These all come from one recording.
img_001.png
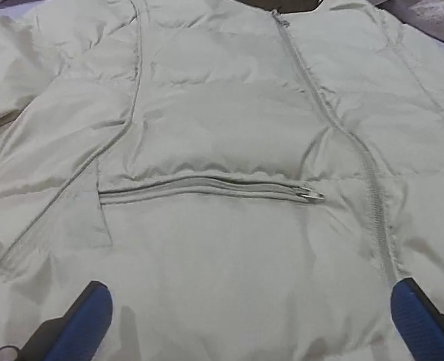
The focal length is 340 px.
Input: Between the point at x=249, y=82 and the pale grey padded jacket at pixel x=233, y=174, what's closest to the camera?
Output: pale grey padded jacket at pixel x=233, y=174
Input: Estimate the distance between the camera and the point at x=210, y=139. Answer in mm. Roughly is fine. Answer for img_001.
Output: 194
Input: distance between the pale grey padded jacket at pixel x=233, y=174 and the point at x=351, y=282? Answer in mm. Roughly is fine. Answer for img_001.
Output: 85
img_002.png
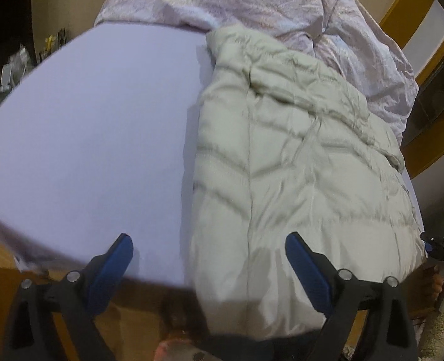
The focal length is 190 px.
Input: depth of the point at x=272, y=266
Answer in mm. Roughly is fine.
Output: 127
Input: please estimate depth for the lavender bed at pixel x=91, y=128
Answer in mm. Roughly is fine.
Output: 157
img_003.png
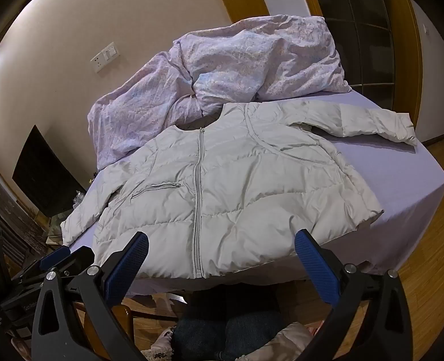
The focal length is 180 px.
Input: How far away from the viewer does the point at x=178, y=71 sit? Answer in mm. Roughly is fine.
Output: 568
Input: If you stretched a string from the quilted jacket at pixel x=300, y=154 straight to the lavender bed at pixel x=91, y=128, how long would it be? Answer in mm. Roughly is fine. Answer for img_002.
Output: 211
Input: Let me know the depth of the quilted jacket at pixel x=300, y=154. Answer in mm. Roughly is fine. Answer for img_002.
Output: 186
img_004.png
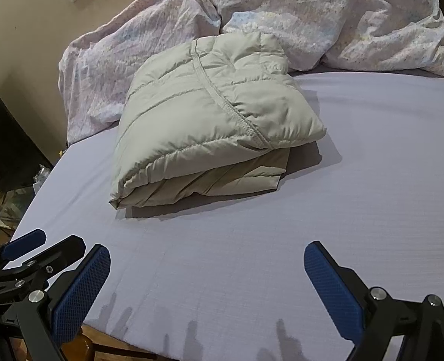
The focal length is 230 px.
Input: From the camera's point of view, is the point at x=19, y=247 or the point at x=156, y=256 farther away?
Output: point at x=156, y=256
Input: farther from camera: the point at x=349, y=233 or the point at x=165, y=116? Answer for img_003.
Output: point at x=165, y=116
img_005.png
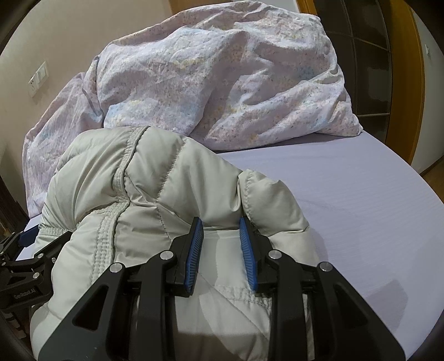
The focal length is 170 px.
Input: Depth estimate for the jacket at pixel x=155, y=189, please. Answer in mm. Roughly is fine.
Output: 118
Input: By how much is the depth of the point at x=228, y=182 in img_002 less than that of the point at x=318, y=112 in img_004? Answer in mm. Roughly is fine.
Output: 216
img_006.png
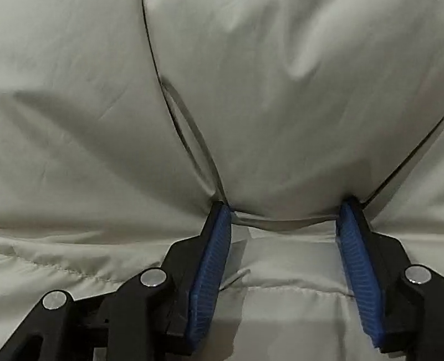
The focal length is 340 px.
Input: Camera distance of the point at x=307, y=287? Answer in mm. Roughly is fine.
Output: 98
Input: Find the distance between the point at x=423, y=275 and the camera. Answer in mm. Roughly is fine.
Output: 70
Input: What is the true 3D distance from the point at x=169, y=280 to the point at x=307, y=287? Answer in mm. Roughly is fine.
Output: 43
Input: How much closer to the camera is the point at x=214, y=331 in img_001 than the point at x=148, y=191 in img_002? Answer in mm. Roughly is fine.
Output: 20
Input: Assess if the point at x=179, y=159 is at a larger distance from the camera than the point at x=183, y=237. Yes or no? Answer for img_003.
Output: yes
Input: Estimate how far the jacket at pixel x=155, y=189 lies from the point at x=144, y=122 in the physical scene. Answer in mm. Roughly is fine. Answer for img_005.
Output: 241
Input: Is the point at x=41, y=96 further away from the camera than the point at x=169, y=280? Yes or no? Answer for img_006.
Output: yes
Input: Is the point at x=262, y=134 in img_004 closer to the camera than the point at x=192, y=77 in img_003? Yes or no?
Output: yes
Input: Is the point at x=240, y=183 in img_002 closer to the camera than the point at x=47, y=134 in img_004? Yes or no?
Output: yes
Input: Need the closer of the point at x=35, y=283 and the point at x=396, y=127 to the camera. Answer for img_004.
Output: point at x=35, y=283
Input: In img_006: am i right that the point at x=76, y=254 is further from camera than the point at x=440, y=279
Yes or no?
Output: yes
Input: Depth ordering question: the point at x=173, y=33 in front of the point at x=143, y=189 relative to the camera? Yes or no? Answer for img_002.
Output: no
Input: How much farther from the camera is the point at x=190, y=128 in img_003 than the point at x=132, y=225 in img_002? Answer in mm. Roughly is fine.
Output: 485
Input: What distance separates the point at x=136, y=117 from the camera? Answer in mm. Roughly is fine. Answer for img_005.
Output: 298
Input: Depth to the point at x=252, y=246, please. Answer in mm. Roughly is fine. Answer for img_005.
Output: 85
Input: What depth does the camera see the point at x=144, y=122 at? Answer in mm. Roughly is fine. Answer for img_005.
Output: 299
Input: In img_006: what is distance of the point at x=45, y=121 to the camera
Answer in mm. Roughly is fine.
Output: 109
